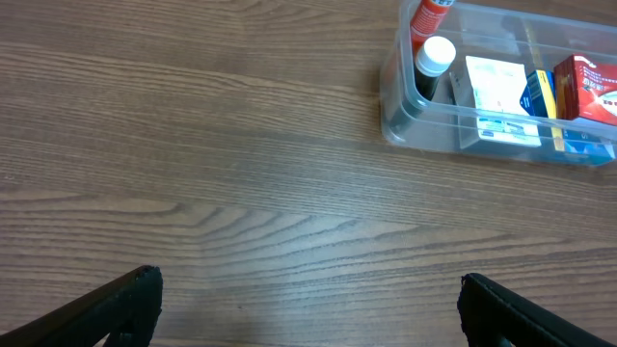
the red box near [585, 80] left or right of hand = Right.
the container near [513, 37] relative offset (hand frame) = 23.1 cm to the right, 5.7 cm up, 31.3 cm forward.
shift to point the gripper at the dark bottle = 11.0 cm to the right, 4.5 cm up.
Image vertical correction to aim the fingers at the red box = Up.
